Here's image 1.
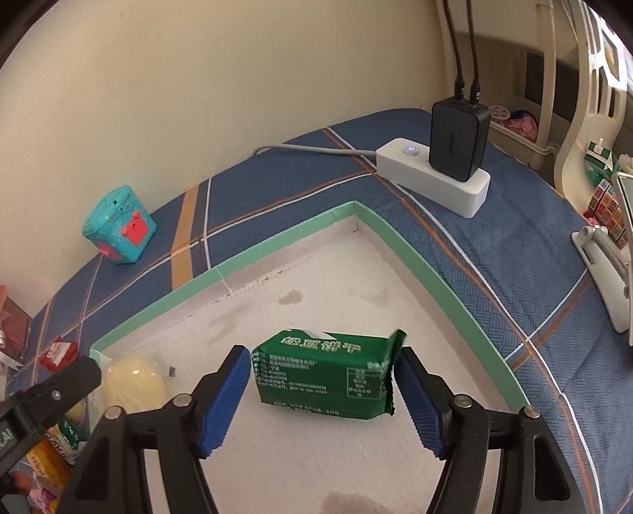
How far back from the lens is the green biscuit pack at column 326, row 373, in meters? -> I'd estimate 0.102 m.
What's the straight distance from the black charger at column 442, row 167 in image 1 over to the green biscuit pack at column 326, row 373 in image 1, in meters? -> It comes to 0.194 m.
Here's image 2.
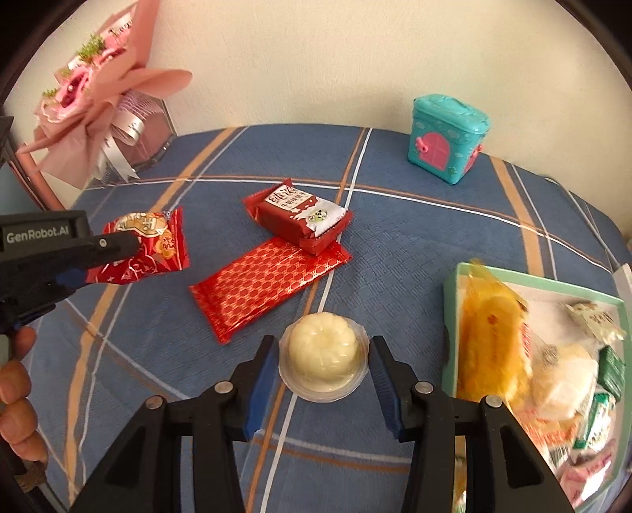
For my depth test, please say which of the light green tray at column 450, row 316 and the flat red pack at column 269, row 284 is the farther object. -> The flat red pack is more distant.
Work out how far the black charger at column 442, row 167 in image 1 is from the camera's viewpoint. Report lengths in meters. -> Looks like 0.198 m.
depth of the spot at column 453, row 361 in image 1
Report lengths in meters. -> Roughly 0.131 m from the viewpoint.
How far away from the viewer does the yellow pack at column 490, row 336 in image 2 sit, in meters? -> It's 0.112 m away.
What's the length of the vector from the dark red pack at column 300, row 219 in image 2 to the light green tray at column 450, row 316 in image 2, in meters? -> About 0.127 m.
